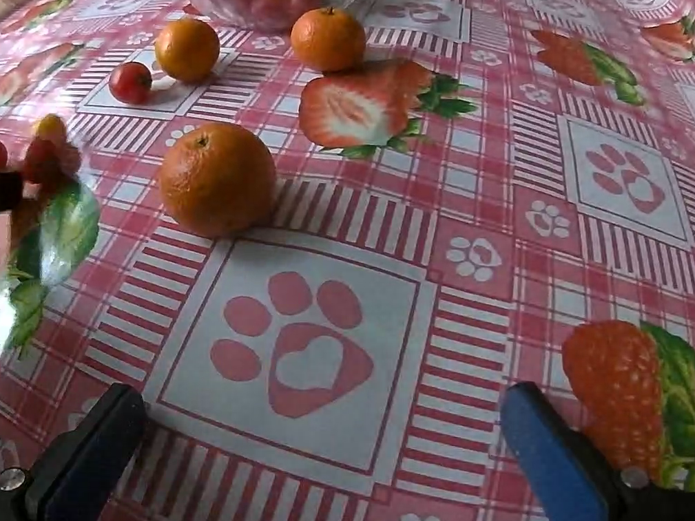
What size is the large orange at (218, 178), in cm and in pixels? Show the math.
Actual size ~ 4.0 cm
Opposite edges: (159, 199), (273, 160)
Apparent size = sqrt((273 - 159)**2 + (199 - 160)**2) = 120 px
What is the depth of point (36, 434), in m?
0.11
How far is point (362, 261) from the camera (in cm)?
14.0
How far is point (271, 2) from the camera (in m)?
0.21
